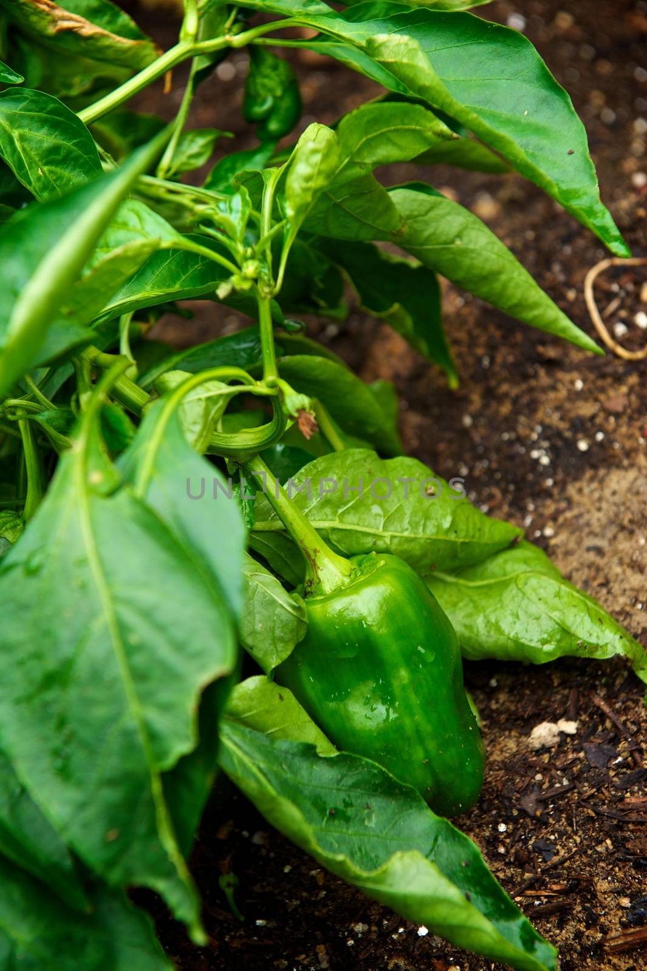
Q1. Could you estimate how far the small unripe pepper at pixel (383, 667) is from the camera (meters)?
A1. Approx. 0.372 m

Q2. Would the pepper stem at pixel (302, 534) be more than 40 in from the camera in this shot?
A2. No

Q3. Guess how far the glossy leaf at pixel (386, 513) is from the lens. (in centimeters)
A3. Approx. 40.4 cm

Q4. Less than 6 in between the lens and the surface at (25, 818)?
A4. No

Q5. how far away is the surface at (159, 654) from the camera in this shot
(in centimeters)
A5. Approx. 28.9 cm

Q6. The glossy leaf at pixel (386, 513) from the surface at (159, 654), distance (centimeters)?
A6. Approx. 13.2 cm

